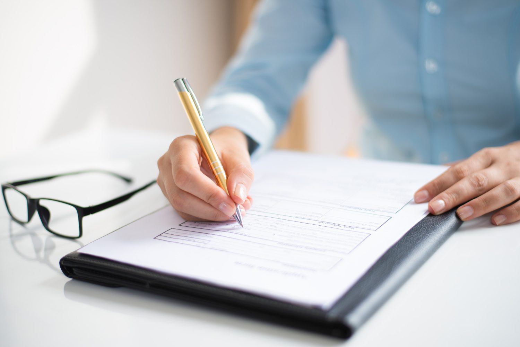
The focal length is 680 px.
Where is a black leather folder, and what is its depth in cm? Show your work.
Pixel: (284, 310)
Edges: (69, 276), (459, 226)
Apparent size = √((459 − 69)² + (276 − 226)²) = 393 px
True size ≈ 27.7 cm
Distance from the camera = focal length × true size ÷ apparent size = 680 × 27.7 ÷ 393 = 47.9 cm
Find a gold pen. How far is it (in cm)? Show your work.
Pixel: (203, 137)
Edges: (178, 78), (242, 226)
Apparent size = √((242 − 178)² + (226 − 78)²) = 161 px
True size ≈ 14.0 cm
Distance from the camera = focal length × true size ÷ apparent size = 680 × 14.0 ÷ 161 = 59.1 cm
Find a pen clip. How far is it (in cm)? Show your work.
Pixel: (193, 97)
Edges: (184, 78), (203, 119)
Apparent size = √((203 − 184)² + (119 − 78)²) = 45 px
True size ≈ 4.0 cm
Distance from the camera = focal length × true size ÷ apparent size = 680 × 4.0 ÷ 45 = 60.4 cm
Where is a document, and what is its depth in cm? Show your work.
Pixel: (286, 229)
Edges: (81, 252), (445, 169)
Apparent size = √((445 − 81)² + (252 − 169)²) = 373 px
True size ≈ 29.8 cm
Distance from the camera = focal length × true size ÷ apparent size = 680 × 29.8 ÷ 373 = 54.3 cm
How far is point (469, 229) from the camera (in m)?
0.565
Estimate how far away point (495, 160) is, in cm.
61.4
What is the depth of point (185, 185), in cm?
57.3
